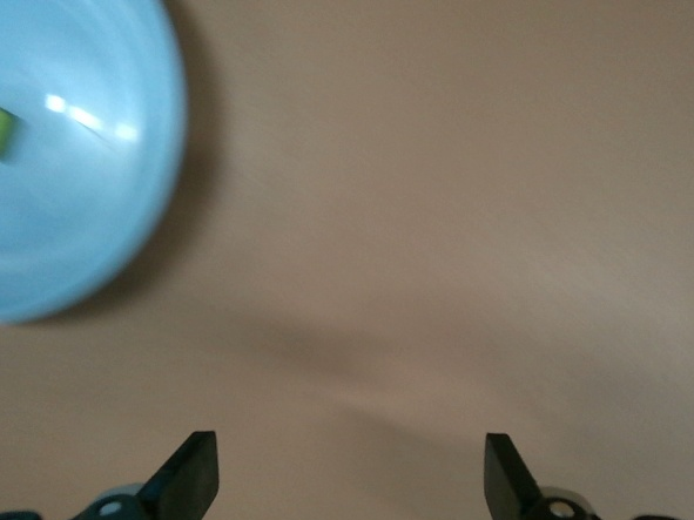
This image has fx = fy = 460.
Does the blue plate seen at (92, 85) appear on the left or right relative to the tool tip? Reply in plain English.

To grasp the blue plate seen at (92, 85), the jaws have to slide left.

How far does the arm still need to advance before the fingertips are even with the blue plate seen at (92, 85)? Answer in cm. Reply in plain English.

The gripper's remaining advance to be level with the blue plate seen at (92, 85) is 6.3 cm.

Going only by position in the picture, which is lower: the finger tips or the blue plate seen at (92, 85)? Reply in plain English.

The finger tips are lower in the picture.

